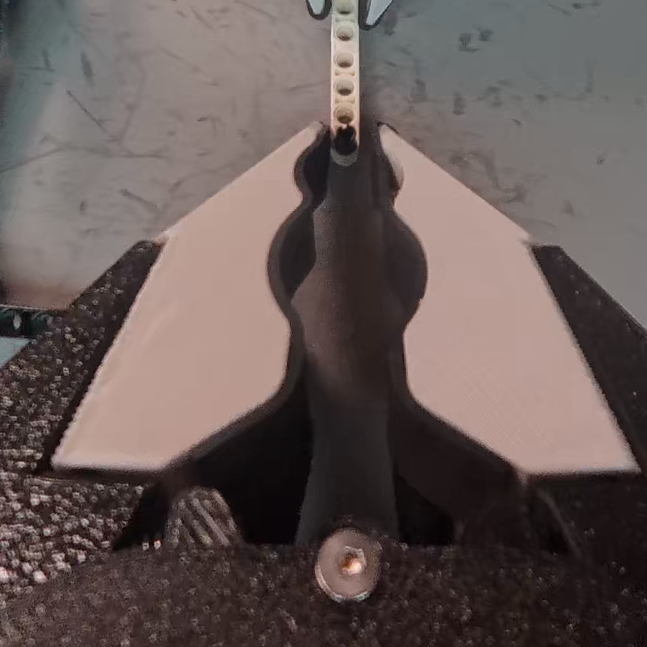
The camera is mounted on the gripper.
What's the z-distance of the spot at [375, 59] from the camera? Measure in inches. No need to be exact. 6 in
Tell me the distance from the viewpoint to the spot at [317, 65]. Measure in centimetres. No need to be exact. 15 cm
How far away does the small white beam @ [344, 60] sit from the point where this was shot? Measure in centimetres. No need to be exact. 15 cm
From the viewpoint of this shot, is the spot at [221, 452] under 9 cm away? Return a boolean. True
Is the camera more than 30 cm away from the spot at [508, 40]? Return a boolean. False
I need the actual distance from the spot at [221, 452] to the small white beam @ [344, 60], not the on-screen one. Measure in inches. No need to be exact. 5 in
